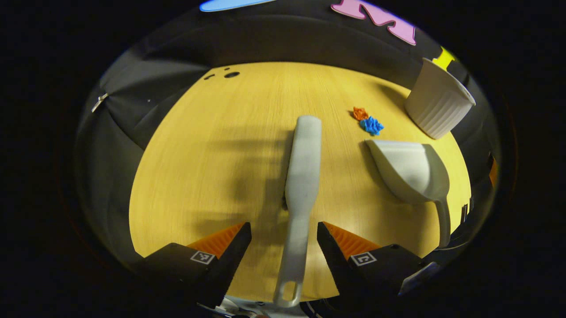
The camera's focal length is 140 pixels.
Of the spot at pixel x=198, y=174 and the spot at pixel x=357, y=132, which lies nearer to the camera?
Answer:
The spot at pixel x=198, y=174
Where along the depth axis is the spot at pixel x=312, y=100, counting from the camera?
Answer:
29.7 centimeters
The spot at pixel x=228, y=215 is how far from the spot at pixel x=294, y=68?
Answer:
51.9 centimeters
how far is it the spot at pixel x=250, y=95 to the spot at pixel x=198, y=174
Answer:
23.8 centimeters
